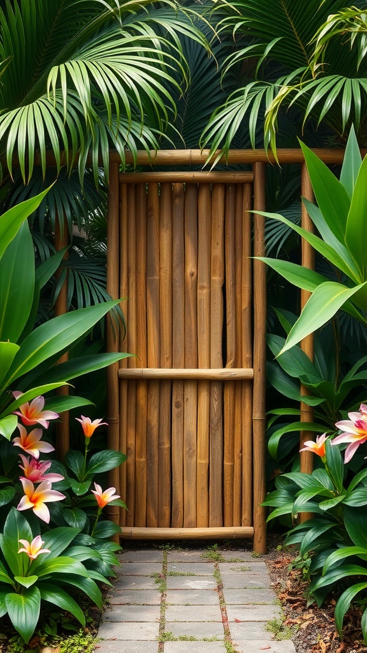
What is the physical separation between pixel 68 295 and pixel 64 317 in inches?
14.7

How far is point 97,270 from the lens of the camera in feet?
10.4

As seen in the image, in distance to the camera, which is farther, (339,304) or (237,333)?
(237,333)

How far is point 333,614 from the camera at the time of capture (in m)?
2.41

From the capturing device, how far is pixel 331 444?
2621 millimetres

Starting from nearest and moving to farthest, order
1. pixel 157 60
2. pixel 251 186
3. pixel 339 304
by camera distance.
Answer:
pixel 339 304 → pixel 157 60 → pixel 251 186

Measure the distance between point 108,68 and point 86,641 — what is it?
2.18 meters

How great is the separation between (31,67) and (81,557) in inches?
82.3

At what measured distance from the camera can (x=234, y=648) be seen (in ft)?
7.34

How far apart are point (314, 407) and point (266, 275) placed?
712mm

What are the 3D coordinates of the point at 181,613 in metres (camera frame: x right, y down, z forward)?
(-0.01, 1.10, 2.49)

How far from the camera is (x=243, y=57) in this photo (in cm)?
298

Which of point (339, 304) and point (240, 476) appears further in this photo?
point (240, 476)

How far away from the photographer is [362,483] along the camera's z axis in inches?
103

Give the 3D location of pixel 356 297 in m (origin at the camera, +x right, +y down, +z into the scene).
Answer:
(0.65, -0.11, 2.44)

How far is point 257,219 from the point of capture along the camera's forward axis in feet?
10.0

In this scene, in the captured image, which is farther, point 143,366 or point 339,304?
point 143,366

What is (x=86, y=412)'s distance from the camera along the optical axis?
331cm

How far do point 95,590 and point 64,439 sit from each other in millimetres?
850

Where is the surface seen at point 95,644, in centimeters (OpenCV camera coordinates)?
(-31, 111, 226)

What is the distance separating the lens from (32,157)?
99.7 inches

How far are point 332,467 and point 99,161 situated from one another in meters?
1.75

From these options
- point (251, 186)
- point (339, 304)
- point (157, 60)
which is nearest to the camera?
point (339, 304)
